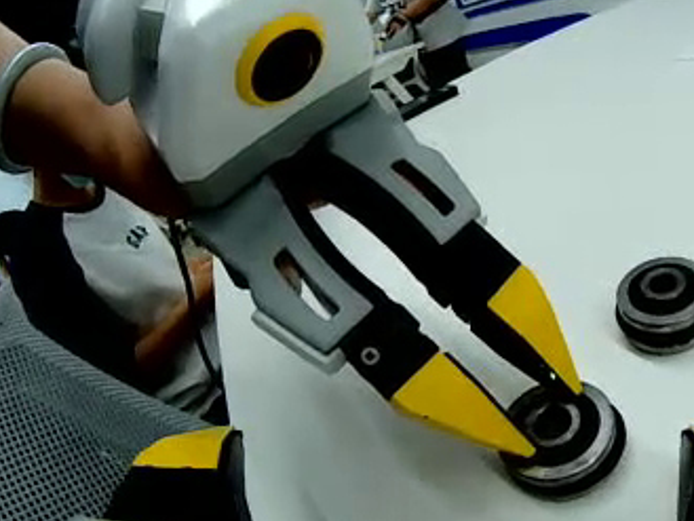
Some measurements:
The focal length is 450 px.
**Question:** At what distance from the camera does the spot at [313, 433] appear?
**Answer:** The depth is 0.213 m.

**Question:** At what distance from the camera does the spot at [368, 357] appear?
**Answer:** The depth is 0.127 m.

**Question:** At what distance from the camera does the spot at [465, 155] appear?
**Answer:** The depth is 0.421 m.

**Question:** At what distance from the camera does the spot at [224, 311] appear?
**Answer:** The depth is 0.398 m.

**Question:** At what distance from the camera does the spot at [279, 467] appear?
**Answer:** The depth is 0.205 m.

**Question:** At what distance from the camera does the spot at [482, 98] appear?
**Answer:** The depth is 0.574 m.

